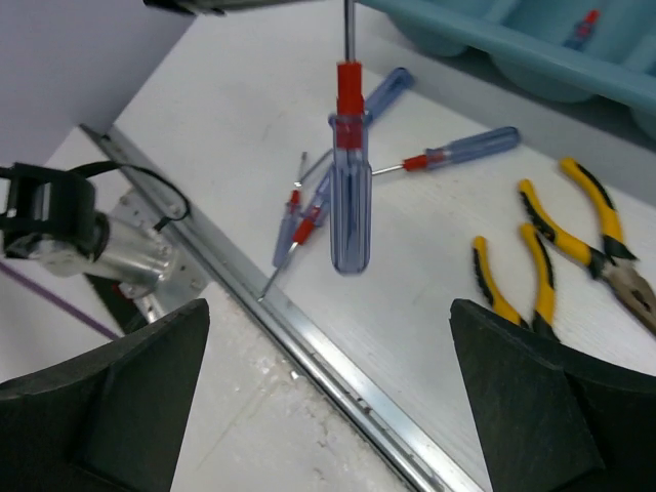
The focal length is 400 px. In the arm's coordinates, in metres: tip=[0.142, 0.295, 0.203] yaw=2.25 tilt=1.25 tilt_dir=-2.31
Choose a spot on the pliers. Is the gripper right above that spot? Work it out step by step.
Pliers: pixel (611, 265)
Going straight down, the gripper lands at: (434, 363)
Gap right in the picture: about 0.138 m
Gap up in the picture: about 0.061 m
Picture right, in the arm's axes = (cos(yaw), sin(yaw)) = (cos(2.25), sin(2.25)) = (-0.628, 0.778)
Picture up, in the arm's axes = (-sin(yaw), cos(yaw)) = (-0.778, -0.628)
Move = gap right * picture right + gap up * picture up = 0.138 * (-0.628, 0.778) + 0.061 * (-0.778, -0.628) = (-0.134, 0.069) m
Goal = tip + move = (0.142, 0.295) + (-0.134, 0.069) = (0.008, 0.364) m
Length of the move = sqrt((-0.134)^2 + 0.069^2) = 0.151 m
Lined up (within 0.02 m)? 0.151 >= 0.02, so no
